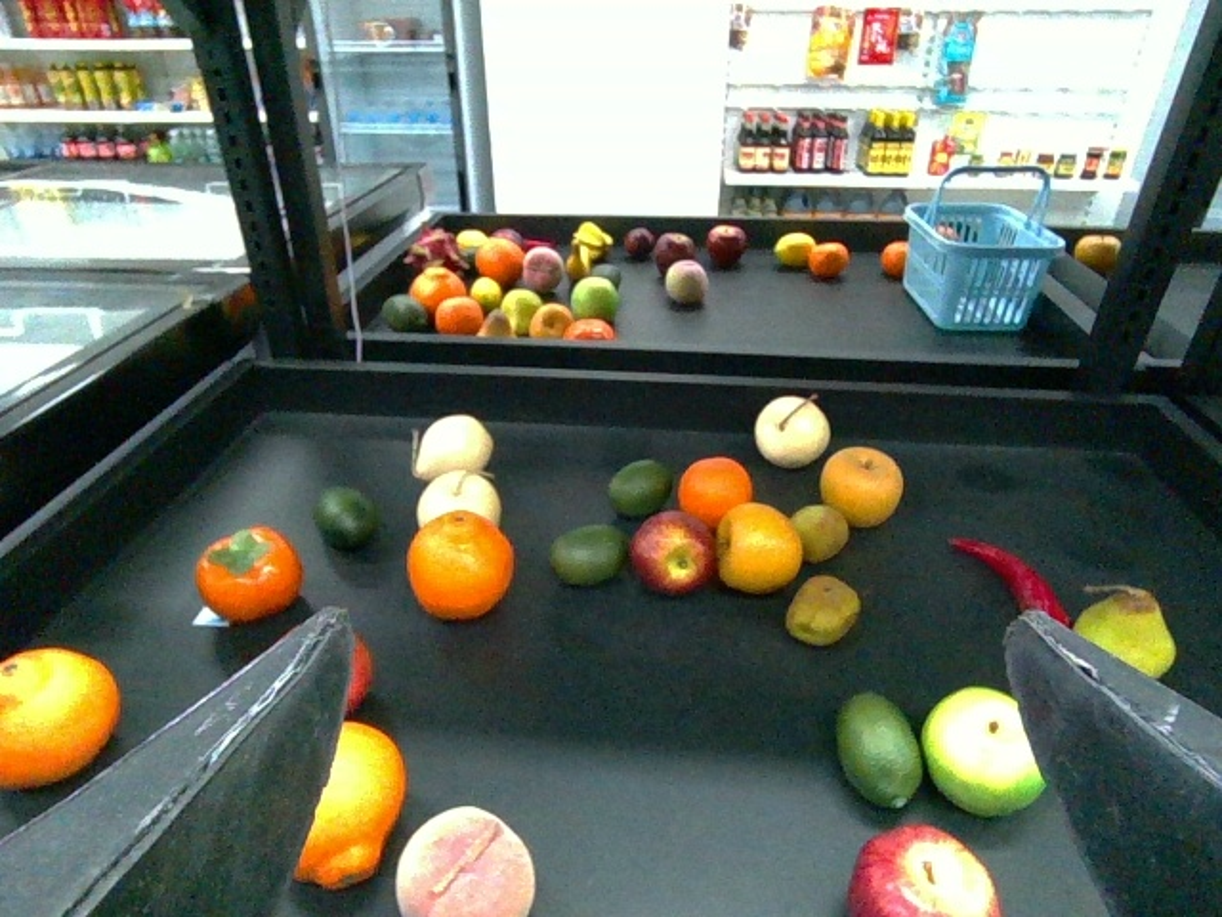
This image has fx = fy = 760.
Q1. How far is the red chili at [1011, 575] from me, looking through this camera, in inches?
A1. Roughly 28.8 inches from the viewpoint.

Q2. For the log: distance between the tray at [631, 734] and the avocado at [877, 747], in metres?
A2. approx 0.185 metres

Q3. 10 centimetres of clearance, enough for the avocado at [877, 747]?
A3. yes

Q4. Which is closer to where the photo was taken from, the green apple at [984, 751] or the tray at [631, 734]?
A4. Closer: the green apple

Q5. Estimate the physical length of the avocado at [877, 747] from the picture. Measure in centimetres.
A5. Around 8.0 centimetres, longest side.

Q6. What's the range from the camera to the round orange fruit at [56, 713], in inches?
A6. I'd estimate 21.0 inches.

